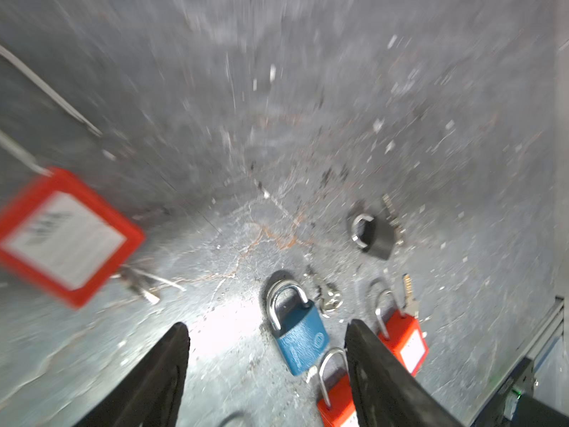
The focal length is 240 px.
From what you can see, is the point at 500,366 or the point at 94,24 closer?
the point at 94,24

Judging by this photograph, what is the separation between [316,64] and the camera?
18.0 cm

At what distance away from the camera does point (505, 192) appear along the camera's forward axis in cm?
38.2

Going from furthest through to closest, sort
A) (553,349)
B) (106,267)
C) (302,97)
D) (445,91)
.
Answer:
1. (553,349)
2. (445,91)
3. (302,97)
4. (106,267)

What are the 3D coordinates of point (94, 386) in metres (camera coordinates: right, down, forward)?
(-0.100, 0.084, 0.122)

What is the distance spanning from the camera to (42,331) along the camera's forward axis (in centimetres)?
10.9

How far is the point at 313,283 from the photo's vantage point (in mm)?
196

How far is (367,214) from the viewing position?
0.216m

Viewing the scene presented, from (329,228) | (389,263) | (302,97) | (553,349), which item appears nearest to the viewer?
(302,97)

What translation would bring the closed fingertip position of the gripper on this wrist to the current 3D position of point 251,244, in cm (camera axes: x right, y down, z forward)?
(-1.5, -2.7, 6.8)

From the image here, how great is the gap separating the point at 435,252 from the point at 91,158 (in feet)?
1.074

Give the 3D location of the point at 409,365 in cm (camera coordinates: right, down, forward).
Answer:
(11.6, 13.2, 23.9)

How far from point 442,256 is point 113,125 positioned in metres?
0.339

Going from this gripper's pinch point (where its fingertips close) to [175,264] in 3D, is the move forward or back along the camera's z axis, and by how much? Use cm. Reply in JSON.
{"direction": "forward", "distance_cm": 4.2}

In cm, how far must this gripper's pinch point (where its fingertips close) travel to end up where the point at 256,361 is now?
9.4

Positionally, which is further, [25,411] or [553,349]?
[553,349]

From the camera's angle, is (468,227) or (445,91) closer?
(445,91)

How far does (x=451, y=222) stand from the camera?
30.4cm

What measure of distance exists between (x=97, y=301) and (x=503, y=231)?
503 millimetres

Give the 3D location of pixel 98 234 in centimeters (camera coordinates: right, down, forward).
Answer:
(-8.4, 0.9, 10.3)

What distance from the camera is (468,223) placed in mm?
327

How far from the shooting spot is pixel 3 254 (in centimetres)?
8.8

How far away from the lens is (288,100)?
0.556 ft

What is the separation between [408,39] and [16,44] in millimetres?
290

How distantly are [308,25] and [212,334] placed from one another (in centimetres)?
21.3

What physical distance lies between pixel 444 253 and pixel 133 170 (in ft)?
1.078

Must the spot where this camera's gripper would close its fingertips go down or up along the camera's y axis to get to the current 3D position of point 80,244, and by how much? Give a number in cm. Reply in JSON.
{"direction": "up", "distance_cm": 3.4}
